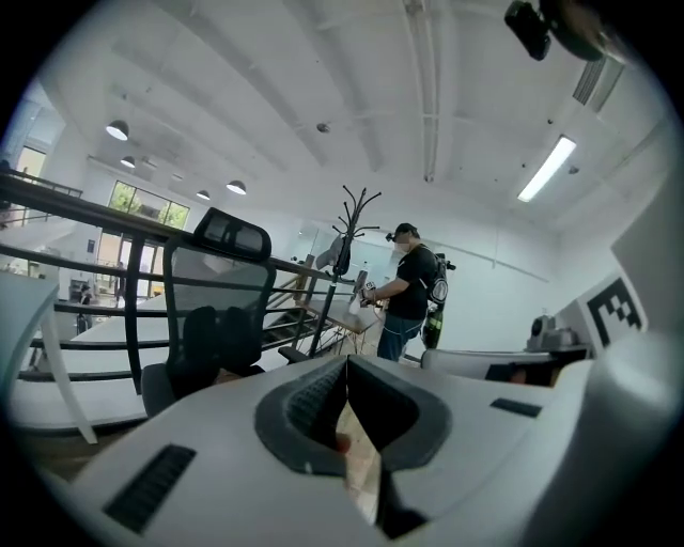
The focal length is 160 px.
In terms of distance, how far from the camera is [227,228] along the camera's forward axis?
0.581 m

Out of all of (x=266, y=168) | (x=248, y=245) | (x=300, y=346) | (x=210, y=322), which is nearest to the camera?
(x=210, y=322)

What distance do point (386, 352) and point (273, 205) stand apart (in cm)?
455.9

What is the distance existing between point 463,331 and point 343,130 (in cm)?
412.3

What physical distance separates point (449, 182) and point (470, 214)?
0.774 meters

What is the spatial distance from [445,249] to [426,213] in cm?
77.4

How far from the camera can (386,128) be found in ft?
6.645

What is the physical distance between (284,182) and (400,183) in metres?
3.079

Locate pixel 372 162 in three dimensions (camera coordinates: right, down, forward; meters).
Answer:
(0.589, -2.306, 2.927)

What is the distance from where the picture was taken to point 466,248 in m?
2.437

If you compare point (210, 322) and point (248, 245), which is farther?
point (248, 245)

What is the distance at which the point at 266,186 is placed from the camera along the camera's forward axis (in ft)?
13.672

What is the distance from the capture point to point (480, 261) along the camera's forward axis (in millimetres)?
2311

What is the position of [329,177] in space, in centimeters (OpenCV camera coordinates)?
(-34.7, -235.4, 358.8)

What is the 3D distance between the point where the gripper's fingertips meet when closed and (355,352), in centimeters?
230.1

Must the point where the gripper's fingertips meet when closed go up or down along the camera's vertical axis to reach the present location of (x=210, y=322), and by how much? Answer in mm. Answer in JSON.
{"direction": "down", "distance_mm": 139}

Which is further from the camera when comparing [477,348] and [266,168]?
[266,168]

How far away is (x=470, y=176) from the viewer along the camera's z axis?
219.0cm

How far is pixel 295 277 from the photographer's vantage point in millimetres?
3233

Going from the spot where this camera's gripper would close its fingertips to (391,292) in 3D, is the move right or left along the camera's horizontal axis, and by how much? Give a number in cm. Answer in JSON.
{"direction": "right", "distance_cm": 36.7}

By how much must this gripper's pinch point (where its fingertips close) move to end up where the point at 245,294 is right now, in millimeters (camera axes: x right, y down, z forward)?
(-460, 40, 559)

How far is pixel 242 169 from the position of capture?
12.062 ft

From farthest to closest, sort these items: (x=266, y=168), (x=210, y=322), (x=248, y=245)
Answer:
(x=266, y=168) > (x=248, y=245) > (x=210, y=322)

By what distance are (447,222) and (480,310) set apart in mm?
1665

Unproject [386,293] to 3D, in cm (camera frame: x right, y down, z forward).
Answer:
(33.8, 15.4, 125.8)

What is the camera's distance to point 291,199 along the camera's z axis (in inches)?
156.66

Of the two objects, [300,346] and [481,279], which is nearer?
[300,346]
